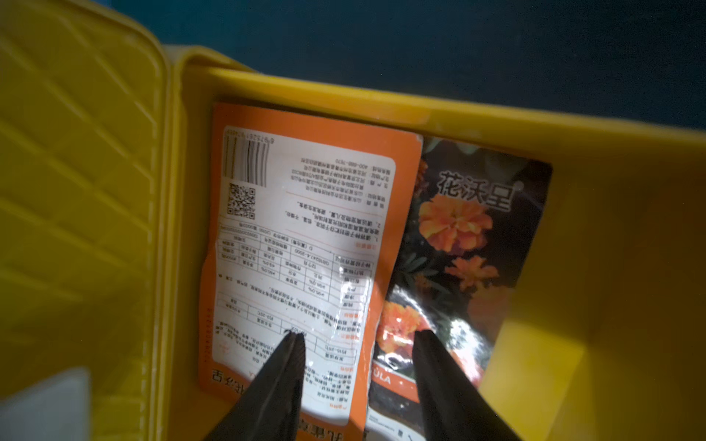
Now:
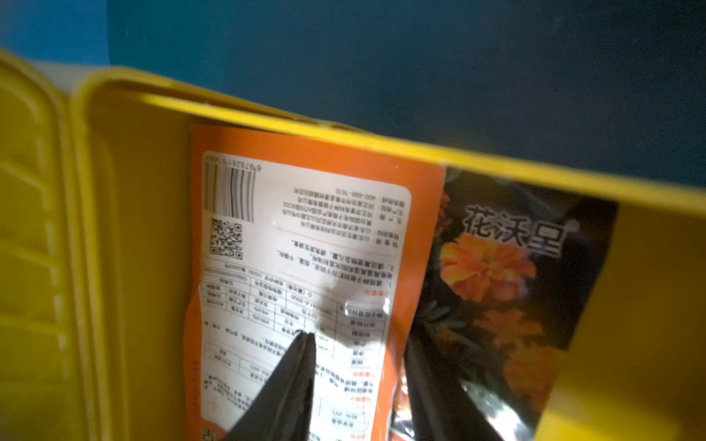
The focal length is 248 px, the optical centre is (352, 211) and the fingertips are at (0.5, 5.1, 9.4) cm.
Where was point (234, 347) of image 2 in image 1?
[243, 296]
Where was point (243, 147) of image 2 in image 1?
[260, 123]
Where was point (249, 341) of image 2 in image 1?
[257, 290]
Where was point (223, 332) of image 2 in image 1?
[235, 283]
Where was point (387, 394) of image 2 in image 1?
[371, 330]
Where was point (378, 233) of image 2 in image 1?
[368, 196]
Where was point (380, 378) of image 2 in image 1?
[366, 319]
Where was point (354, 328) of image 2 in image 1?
[347, 275]
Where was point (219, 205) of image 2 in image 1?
[237, 172]
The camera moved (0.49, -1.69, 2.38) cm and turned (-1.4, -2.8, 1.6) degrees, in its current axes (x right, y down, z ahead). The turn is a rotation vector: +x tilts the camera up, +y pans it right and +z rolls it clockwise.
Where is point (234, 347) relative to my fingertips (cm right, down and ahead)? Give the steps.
In image 1: (243, 296)
Lens distortion: small
With the camera's turn undone = (243, 296) rotated by (1.4, 2.8, -1.6) degrees = (260, 290)
Disparity in y = 290 - 347 = -57 px
Pixels from centre = 290 - 211 = 79 px
Depth = (focal length * move down - pixels from centre * move ahead) / disparity = (248 * (-1.69) - 79 * 2.38) / (-57) = (-419.12 - 188.02) / (-57) = -607.14 / (-57) = 10.7 cm
Right of the camera ~ -5.1 cm
Down from the camera ~ 5.6 cm
Offset = (right, down, depth) - fingertips = (-5.1, 5.6, 10.7) - (0.5, 5.1, 9.4) = (-5.6, 0.5, 1.3) cm
Is that point where the fingertips would close? no
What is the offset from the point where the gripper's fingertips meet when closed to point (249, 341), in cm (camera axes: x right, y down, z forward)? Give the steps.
In image 1: (257, 290)
Lens distortion: small
With the camera's turn undone = (257, 290) rotated by (1.4, 2.8, -1.6) degrees = (273, 284)
Disparity in y = 284 - 341 = -57 px
Pixels from centre = 284 - 211 = 73 px
Depth = (focal length * move down - pixels from centre * move ahead) / disparity = (248 * (-1.69) - 73 * 2.38) / (-57) = (-419.12 - 173.74) / (-57) = -592.86 / (-57) = 10.4 cm
Right of the camera ~ -4.3 cm
Down from the camera ~ 5.1 cm
Offset = (right, down, depth) - fingertips = (-4.3, 5.1, 10.4) - (0.5, 5.1, 9.4) = (-4.8, 0.0, 1.0) cm
Is that point where the fingertips would close? maybe
